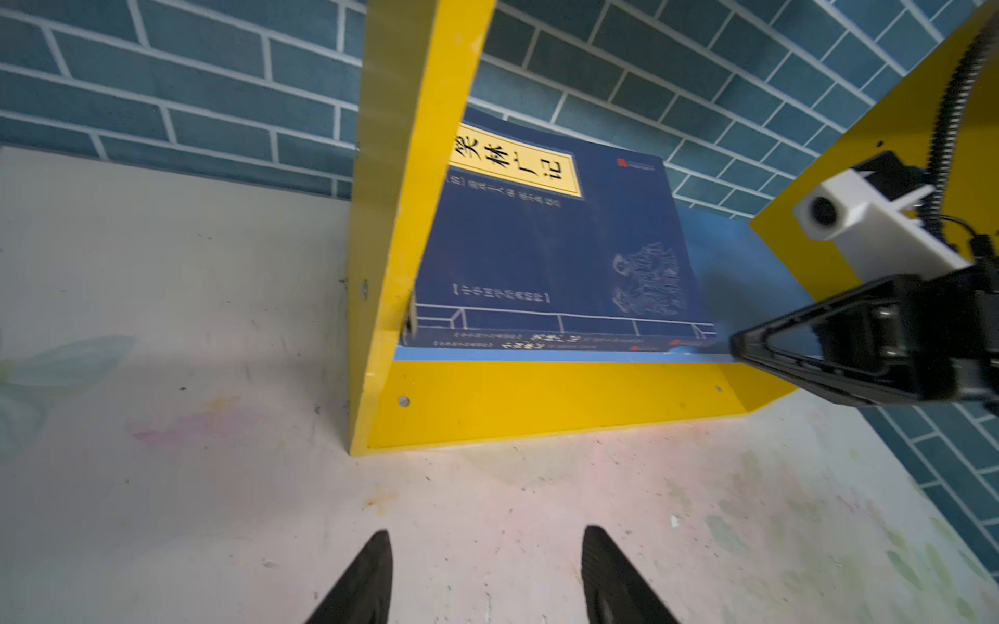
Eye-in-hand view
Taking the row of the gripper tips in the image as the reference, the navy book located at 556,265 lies above it.
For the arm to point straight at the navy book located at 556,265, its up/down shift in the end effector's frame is 3.9 centimeters up.
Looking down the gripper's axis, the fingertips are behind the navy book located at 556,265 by 11.7 centimeters.
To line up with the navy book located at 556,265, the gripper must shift right.
